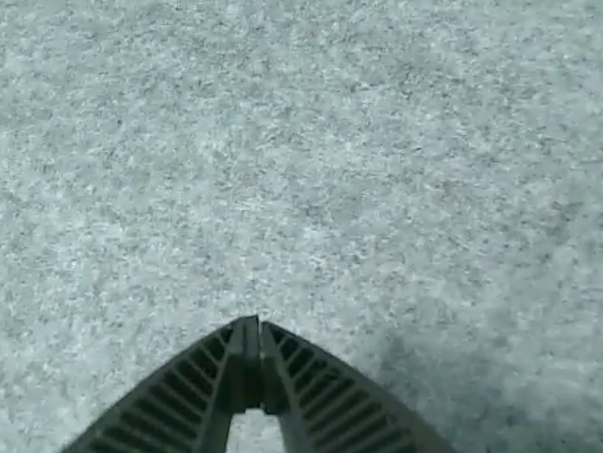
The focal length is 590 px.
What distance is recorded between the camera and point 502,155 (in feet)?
0.589

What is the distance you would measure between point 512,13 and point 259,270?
0.118 m

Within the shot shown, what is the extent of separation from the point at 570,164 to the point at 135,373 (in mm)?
141

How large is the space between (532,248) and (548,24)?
7.7 centimetres

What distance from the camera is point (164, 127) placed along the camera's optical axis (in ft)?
0.692

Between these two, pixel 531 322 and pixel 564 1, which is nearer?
pixel 531 322

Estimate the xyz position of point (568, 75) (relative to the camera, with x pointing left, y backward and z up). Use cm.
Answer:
(-8.2, -18.5, 4.6)

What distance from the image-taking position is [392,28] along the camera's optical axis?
206 mm

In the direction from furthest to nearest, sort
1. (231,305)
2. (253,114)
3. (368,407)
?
(253,114) → (231,305) → (368,407)

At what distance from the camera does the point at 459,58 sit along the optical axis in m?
0.196

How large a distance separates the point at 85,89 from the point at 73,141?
0.90 inches

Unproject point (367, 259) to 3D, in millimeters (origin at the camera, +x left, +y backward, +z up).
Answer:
(-19, -176, -10)

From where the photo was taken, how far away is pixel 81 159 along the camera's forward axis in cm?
21.3

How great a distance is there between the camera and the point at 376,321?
16.7cm

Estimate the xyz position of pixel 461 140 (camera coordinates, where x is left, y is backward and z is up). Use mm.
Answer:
(-49, -184, 26)

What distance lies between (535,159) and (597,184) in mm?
18

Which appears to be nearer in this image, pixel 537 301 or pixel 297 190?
pixel 537 301

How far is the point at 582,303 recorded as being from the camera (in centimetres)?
15.9

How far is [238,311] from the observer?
177 mm

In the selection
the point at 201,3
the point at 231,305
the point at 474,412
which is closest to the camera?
the point at 474,412

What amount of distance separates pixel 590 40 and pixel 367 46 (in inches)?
2.75

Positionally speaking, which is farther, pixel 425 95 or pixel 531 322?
pixel 425 95

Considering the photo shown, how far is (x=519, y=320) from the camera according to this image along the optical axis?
16.0cm
